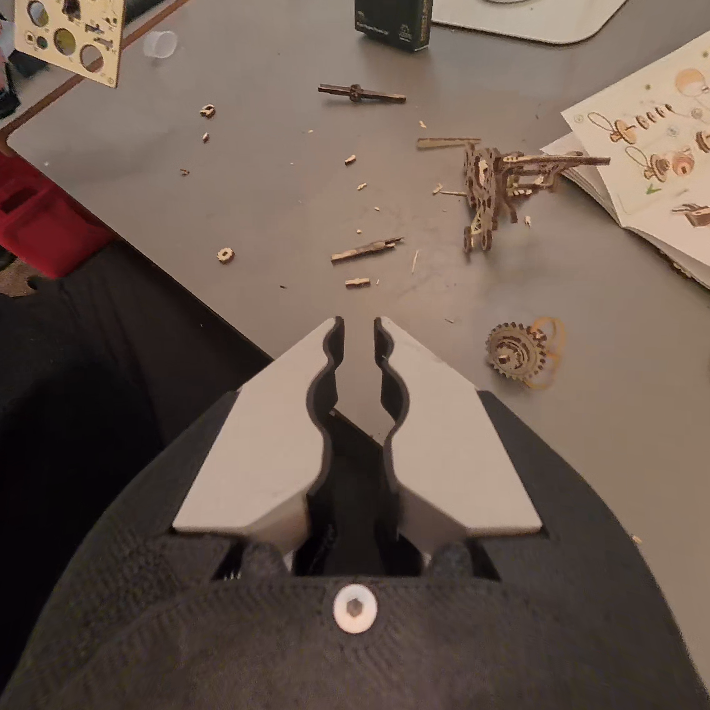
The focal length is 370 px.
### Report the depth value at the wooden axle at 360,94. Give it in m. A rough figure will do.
Roughly 0.36 m

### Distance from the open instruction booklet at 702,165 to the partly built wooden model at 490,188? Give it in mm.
Roughly 147 mm

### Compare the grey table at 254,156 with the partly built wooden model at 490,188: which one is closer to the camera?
The partly built wooden model

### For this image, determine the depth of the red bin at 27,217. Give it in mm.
Roughly 1200 mm

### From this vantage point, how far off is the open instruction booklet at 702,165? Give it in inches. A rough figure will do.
Roughly 10 in

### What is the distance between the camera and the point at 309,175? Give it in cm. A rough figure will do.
Roughly 34 cm

